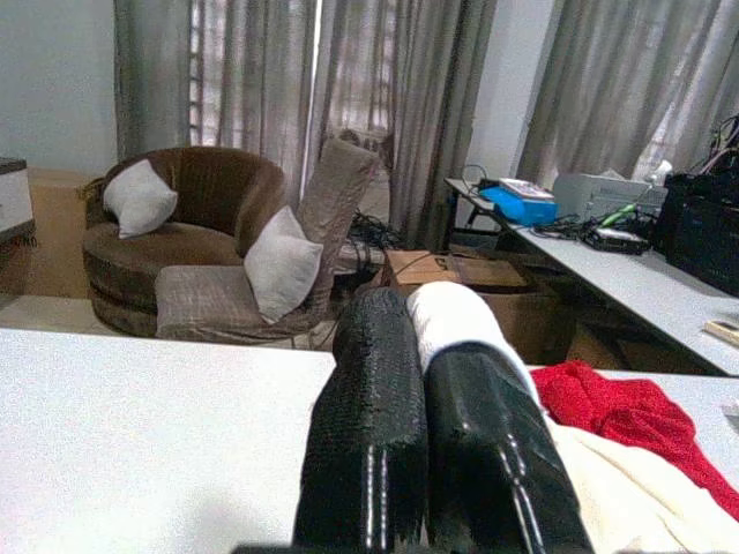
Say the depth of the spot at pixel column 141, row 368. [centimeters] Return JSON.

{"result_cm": 52.1}

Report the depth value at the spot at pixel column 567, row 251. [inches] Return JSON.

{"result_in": 46.2}

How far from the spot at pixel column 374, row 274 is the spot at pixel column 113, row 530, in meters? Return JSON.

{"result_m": 1.373}

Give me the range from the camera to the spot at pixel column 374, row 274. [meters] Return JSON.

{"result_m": 1.684}

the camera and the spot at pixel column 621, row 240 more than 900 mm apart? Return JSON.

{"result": true}

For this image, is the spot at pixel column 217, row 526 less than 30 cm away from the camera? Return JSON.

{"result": false}

